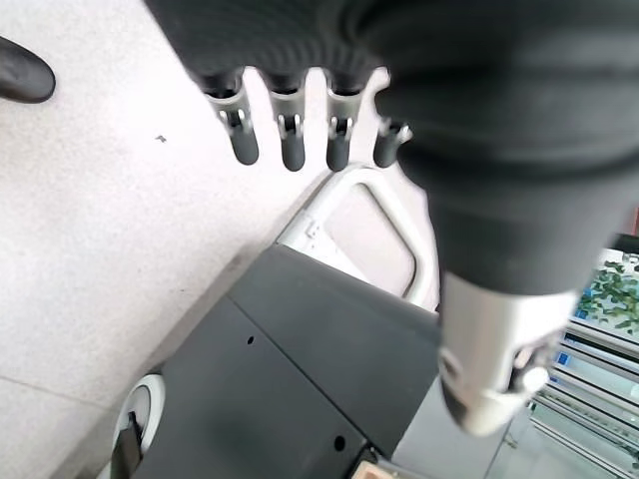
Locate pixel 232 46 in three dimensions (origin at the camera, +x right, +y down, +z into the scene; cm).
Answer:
(-2.2, -4.9, 7.3)

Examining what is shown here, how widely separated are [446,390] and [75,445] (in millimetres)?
578

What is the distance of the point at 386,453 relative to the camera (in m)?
0.232

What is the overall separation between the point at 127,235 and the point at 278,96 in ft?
1.292

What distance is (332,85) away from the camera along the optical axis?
0.136 m

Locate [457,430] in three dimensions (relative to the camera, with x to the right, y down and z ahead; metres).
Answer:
(0.123, 0.163, 0.296)

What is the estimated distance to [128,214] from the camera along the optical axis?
43.3 centimetres

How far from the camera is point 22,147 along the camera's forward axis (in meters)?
0.364

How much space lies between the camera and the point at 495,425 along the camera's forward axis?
9.0 centimetres

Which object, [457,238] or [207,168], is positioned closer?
[457,238]

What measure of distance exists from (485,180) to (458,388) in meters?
0.060

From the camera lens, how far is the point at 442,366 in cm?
9.0

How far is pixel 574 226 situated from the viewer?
0.053 meters

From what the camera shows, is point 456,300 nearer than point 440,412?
Yes

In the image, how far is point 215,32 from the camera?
0.226ft

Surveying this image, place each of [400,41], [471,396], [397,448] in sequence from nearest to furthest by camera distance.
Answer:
[400,41]
[471,396]
[397,448]

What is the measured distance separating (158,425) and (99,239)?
25.2 centimetres

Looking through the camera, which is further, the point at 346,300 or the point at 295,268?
the point at 295,268

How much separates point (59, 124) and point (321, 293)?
0.379m

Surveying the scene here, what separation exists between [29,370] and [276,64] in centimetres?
53.0

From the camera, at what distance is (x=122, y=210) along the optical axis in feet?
1.406

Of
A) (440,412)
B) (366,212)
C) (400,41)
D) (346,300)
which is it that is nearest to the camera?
(400,41)

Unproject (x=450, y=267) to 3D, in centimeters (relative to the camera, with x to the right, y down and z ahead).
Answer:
(2.7, 0.2, 6.9)
